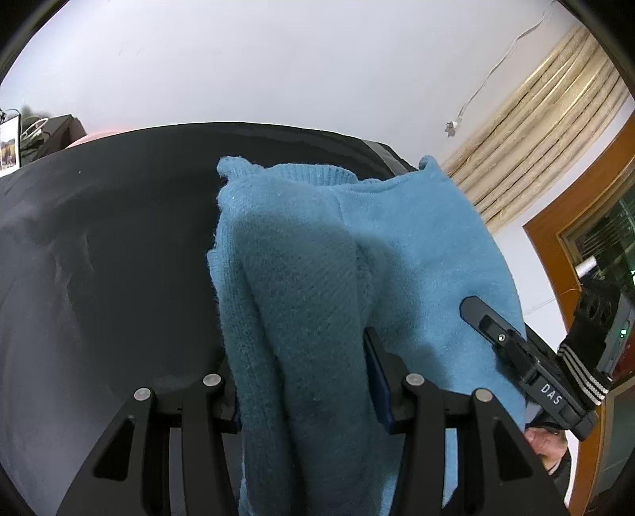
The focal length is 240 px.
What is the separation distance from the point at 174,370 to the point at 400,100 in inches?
37.90

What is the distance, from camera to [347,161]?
0.969ft

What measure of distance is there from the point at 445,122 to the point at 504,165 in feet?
1.00

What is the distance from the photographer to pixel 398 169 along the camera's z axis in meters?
0.36

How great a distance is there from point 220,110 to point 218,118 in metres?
0.03

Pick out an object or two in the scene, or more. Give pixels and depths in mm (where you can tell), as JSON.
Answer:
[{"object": "blue knit sweater", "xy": [389, 254]}, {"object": "black cloth-covered table", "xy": [112, 254], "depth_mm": 123}]

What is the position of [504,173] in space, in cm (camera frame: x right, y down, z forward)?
(74.2, -38.3, 66.9)

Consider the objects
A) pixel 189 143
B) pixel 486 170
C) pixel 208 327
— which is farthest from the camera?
pixel 486 170

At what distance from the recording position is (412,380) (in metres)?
0.07

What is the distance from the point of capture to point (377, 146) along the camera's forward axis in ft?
1.23

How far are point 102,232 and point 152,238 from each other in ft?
0.14

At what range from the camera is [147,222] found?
0.14 m

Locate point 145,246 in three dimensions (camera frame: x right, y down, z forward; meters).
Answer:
(-0.112, -0.018, 0.138)

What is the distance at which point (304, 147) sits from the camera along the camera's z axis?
0.27 meters

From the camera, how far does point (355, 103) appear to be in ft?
2.23

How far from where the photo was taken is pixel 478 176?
30.71 inches

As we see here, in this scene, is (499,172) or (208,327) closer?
(208,327)

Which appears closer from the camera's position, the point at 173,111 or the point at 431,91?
the point at 173,111
